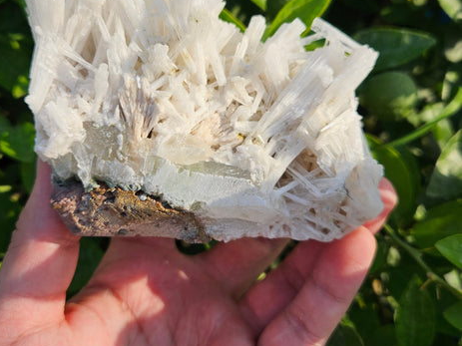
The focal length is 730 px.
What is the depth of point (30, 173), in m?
0.31
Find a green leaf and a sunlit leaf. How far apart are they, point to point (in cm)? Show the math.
Green leaf: at (398, 176), depth ≈ 30.3 cm
Sunlit leaf: at (395, 45), depth ≈ 29.9 cm
Gap across the image ≈ 5.4 cm
Depth gap = 30.3 - 29.9 = 0.4 cm
Total distance = sqrt(gap across the image^2 + depth gap^2) = sqrt(5.4^2 + 0.4^2) = 5.4 cm
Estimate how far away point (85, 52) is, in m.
0.26
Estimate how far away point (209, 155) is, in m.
0.26
